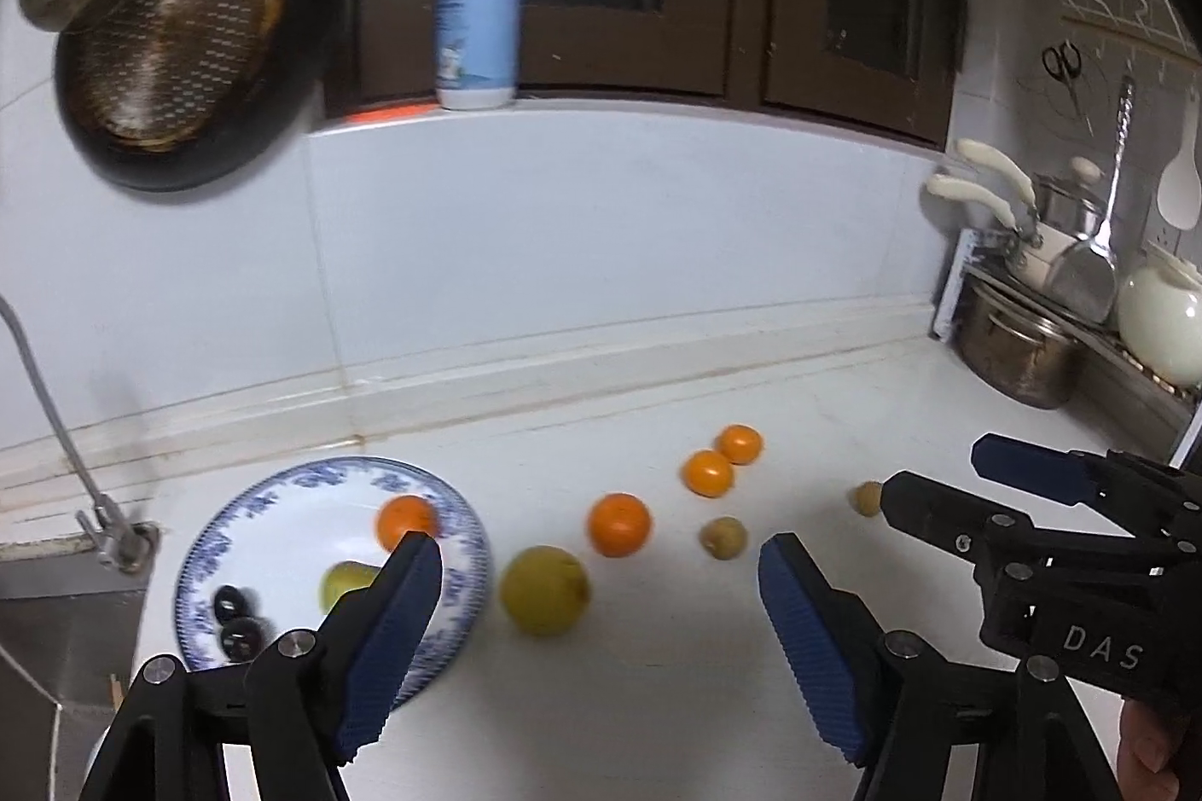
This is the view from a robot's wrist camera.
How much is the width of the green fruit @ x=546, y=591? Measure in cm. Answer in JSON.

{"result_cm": 4.6}

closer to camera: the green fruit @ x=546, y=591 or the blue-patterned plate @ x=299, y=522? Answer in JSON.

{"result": "green fruit"}

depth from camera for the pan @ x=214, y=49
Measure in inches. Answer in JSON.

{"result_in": 7.4}

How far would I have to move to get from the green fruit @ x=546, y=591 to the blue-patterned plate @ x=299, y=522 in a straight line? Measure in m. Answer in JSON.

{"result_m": 0.194}

